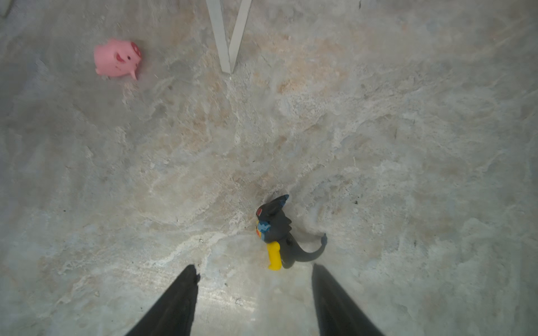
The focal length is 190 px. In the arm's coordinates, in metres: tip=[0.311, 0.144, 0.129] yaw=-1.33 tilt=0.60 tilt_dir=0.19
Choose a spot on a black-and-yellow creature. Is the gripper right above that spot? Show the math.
Black-and-yellow creature: at (275, 232)
Where the gripper would land: (254, 231)
Error right in the picture ≈ 0.019 m
Error up in the picture ≈ 0.006 m
Picture right, in the arm's axes = (cos(yaw), sin(yaw)) = (cos(-1.33), sin(-1.33)) = (0.238, -0.971)
Picture up, in the arm's axes = (-sin(yaw), cos(yaw)) = (0.971, 0.238)
Move = error right × picture right + error up × picture up = 0.019 × (0.238, -0.971) + 0.006 × (0.971, 0.238) = (0.010, -0.017) m
New position = tip + move = (0.311, 0.144) + (0.010, -0.017) = (0.321, 0.127) m
Length of the move = √(0.010² + (-0.017)²) = 0.01972 m
Lined up (within 0.02 m)? 0.01972 < 0.02, so yes
